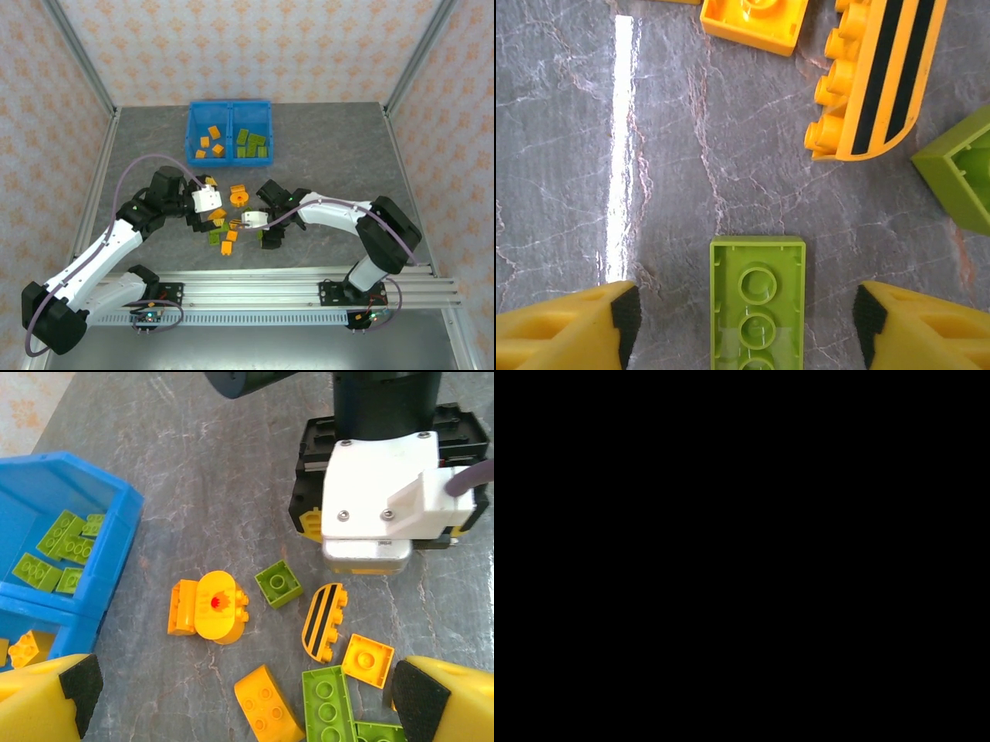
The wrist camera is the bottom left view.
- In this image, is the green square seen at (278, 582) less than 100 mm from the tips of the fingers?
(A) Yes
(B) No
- (B) No
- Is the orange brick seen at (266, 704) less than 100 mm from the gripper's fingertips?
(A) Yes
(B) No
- (B) No
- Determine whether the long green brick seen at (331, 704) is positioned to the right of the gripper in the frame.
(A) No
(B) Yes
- (B) Yes
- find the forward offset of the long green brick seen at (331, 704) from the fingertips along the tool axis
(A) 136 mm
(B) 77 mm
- (B) 77 mm
